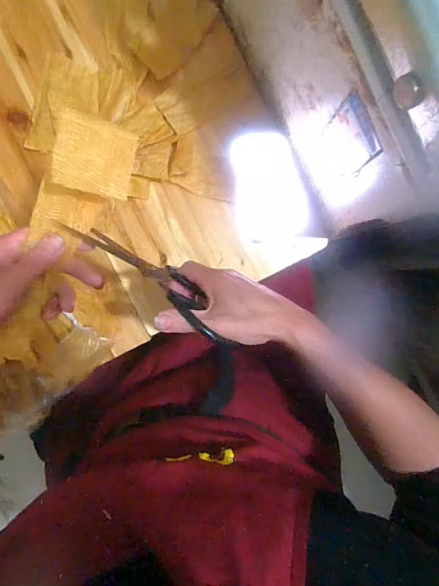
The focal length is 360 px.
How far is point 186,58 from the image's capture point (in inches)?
22.66

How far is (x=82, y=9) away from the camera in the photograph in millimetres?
576

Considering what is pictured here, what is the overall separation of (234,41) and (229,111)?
11.2cm

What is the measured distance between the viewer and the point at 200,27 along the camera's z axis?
578mm

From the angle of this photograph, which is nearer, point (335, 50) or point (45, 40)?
point (335, 50)

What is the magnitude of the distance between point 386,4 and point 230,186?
0.355 m

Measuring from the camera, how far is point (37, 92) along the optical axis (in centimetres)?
57.6

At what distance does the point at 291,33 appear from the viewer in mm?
409

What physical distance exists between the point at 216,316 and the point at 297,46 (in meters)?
0.320

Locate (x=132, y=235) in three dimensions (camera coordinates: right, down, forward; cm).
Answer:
(-14.3, -9.5, 59.8)

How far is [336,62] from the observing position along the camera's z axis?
0.356 metres

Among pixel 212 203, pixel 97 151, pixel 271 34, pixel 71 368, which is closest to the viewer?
pixel 97 151

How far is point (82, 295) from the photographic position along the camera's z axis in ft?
1.914

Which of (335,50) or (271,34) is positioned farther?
(271,34)

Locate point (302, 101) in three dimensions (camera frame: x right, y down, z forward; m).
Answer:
(0.107, -0.245, 0.462)

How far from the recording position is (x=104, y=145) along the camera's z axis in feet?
1.054

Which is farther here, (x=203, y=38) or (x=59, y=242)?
(x=203, y=38)

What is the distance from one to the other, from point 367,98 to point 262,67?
26.3 centimetres

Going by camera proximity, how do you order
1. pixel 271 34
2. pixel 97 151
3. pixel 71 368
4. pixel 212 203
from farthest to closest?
pixel 212 203
pixel 71 368
pixel 271 34
pixel 97 151

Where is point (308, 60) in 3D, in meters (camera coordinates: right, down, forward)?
(0.099, -0.258, 0.403)

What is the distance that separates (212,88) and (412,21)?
1.271ft

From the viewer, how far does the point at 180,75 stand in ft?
1.887

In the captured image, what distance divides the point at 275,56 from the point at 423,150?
0.284 meters
